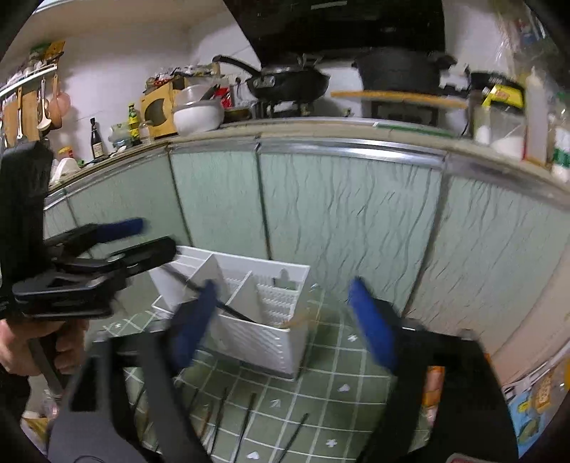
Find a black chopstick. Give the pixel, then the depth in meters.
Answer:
(236, 313), 0.230 meters

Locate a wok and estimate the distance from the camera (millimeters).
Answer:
(289,84), 615 millimeters

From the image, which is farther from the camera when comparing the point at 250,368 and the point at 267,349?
the point at 250,368

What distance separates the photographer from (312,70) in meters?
0.605

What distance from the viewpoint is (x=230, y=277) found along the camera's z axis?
31.1 cm

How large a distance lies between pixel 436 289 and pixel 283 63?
842 millimetres

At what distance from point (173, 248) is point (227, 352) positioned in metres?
0.230

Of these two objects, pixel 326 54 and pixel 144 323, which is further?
pixel 326 54

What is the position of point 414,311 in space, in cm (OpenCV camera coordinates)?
(36.0, 23.0, 48.6)

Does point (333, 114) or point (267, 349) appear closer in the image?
point (267, 349)

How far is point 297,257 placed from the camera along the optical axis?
645mm

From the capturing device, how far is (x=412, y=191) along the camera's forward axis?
0.388 meters

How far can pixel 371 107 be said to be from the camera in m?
0.613

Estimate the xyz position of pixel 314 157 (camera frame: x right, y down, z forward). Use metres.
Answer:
(0.072, -0.160, 0.475)

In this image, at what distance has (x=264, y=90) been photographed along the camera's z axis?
2.140 ft

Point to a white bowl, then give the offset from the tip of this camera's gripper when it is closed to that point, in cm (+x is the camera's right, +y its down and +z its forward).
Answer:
(198, 114), offset (-28.3, -41.4, 49.1)

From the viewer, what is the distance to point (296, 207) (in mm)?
566

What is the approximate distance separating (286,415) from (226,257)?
0.845 ft

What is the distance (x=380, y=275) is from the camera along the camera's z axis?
51.8cm
